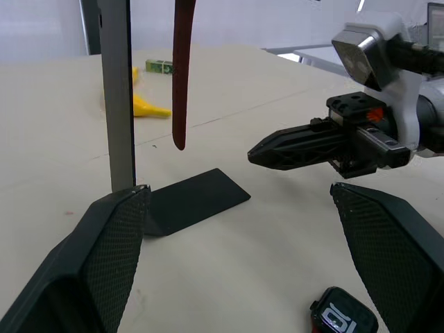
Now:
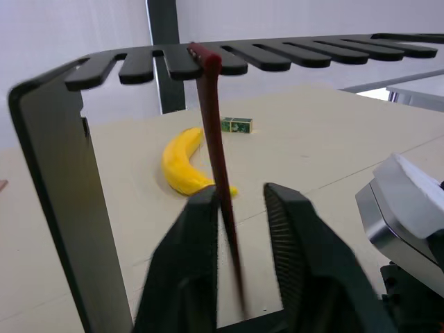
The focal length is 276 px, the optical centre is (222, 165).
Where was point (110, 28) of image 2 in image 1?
out of view
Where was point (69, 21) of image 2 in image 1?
out of view
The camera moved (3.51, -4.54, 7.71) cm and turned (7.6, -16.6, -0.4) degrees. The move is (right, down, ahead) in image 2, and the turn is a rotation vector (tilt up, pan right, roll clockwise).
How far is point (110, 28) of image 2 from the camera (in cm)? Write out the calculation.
In image 1: out of view, so can't triangulate
Depth by eye ≈ 60.0 cm
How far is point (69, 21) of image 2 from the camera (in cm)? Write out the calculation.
In image 1: out of view, so can't triangulate
Depth by eye ≈ 56.2 cm
